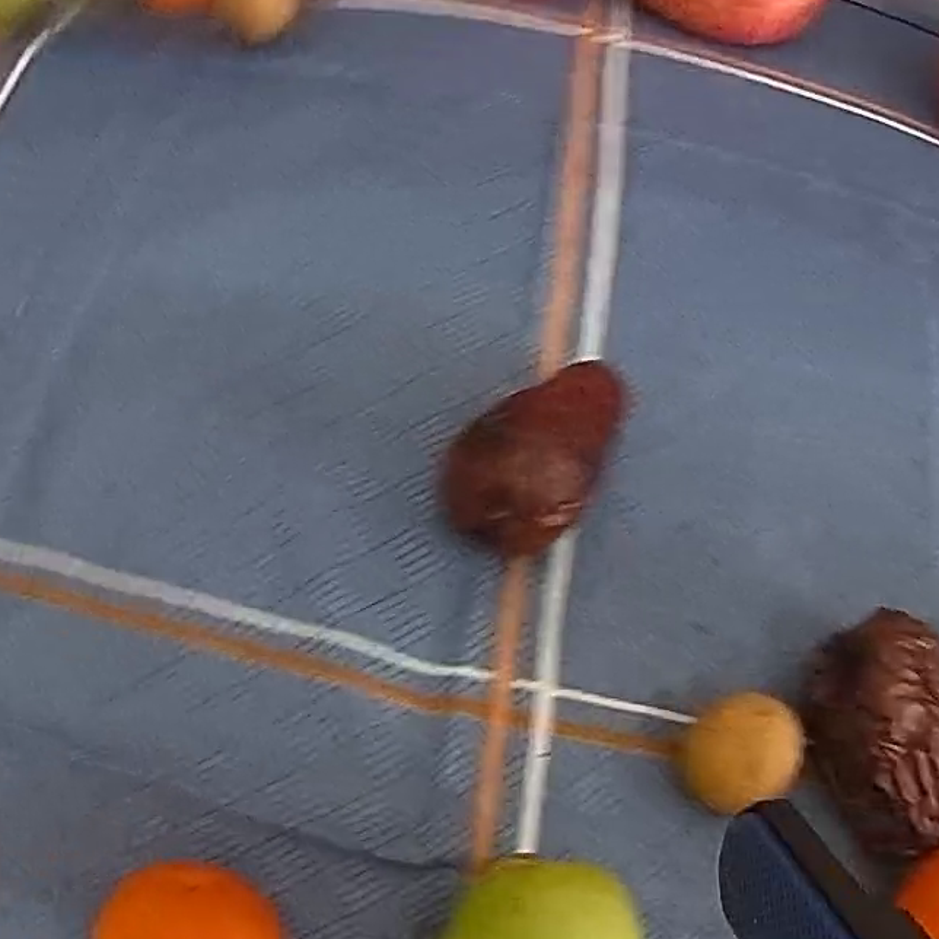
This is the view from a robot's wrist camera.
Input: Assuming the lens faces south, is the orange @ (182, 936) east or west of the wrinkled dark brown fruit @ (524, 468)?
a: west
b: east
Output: b
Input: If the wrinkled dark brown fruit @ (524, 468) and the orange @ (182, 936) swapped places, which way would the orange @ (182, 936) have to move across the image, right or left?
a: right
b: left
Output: a
